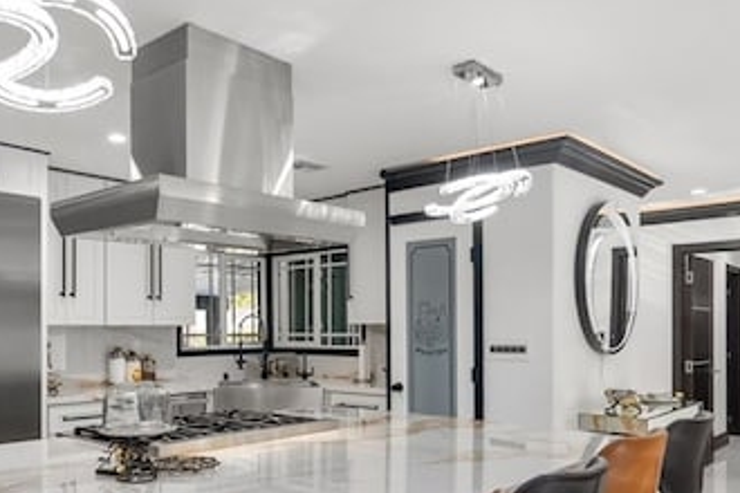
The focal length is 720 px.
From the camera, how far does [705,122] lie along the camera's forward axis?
14.3ft

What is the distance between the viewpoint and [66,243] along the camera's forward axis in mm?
4644

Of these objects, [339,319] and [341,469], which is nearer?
[341,469]

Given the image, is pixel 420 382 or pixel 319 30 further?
pixel 420 382

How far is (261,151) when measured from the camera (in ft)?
9.39

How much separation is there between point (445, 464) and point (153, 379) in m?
3.53

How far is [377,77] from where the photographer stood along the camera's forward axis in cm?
337

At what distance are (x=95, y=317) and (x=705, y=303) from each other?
6.26m

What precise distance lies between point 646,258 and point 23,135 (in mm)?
5567

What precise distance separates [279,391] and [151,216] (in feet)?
10.2

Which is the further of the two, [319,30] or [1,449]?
[319,30]

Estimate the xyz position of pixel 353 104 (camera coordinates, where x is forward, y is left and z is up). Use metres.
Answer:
(3.71, 0.11, 0.69)

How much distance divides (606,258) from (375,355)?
176cm

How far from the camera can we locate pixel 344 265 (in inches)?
234

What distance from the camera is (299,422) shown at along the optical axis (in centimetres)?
305

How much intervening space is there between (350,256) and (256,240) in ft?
8.85

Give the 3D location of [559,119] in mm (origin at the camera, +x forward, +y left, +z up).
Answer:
(4206, -976, 656)

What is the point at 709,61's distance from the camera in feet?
11.3

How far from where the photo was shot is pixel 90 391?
467 centimetres

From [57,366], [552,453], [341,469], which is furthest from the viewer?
[57,366]

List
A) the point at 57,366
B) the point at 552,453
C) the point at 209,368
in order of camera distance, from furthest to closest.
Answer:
the point at 209,368 > the point at 57,366 > the point at 552,453

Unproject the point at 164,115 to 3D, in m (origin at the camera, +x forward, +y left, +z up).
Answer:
(2.67, 0.77, 0.49)

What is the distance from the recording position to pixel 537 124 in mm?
4256
